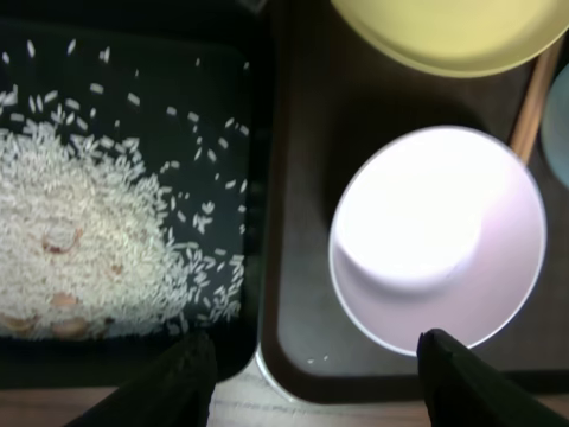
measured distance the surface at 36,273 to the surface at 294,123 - 0.163 m
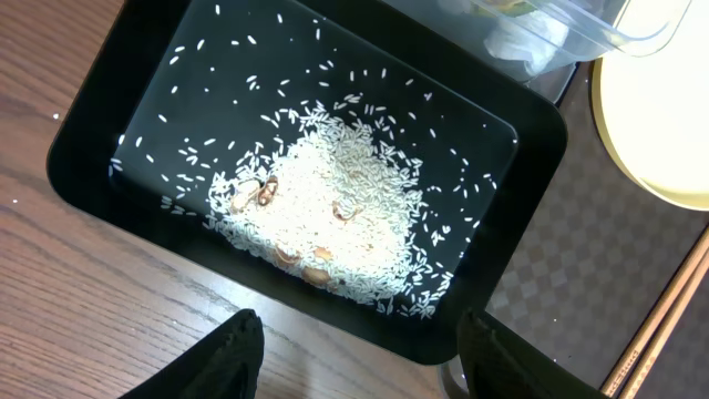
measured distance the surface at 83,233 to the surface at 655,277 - 0.427 m
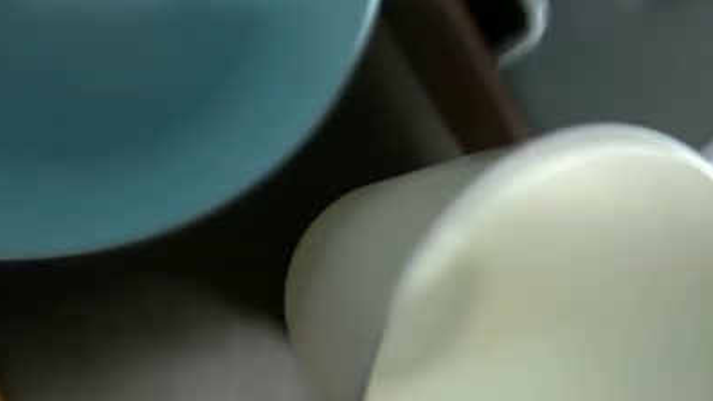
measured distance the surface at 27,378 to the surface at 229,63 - 0.084 m
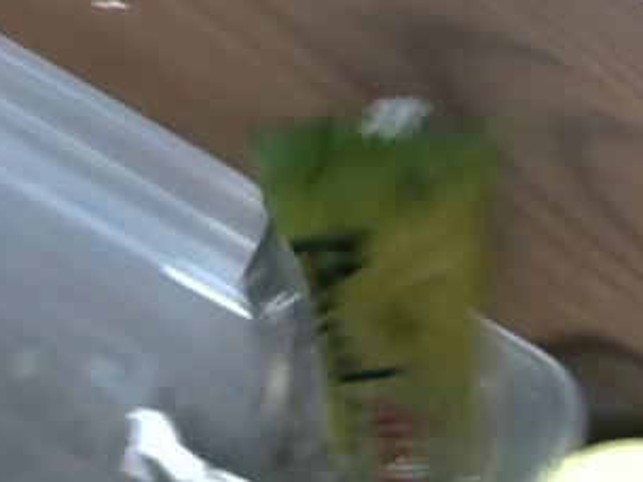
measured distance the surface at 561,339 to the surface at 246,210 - 0.151 m
